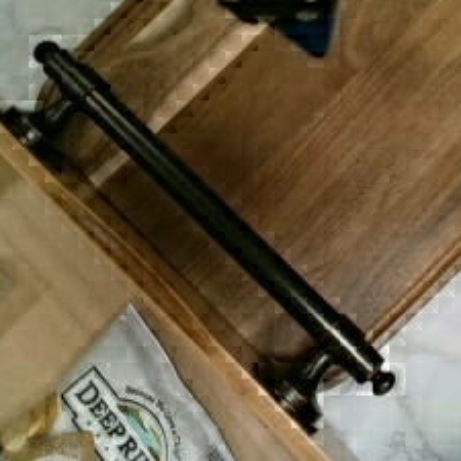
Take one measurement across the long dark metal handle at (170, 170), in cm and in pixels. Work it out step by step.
Actual size ~ 30.0 cm
Opposite edges: (41, 44), (391, 387)
Apparent size = sqrt((391 - 41)**2 + (387 - 44)**2) = 490 px
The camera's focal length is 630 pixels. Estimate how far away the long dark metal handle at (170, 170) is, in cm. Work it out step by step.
Depth = focal length * actual size / apparent size = 630 * 30.0 / 490 = 38.6 cm
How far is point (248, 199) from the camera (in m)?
0.455
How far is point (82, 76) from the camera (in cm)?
39.5
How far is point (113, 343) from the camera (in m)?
0.411
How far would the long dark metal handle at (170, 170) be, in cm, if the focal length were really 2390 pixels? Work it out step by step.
Depth = focal length * actual size / apparent size = 2390 * 30.0 / 490 = 146.3 cm
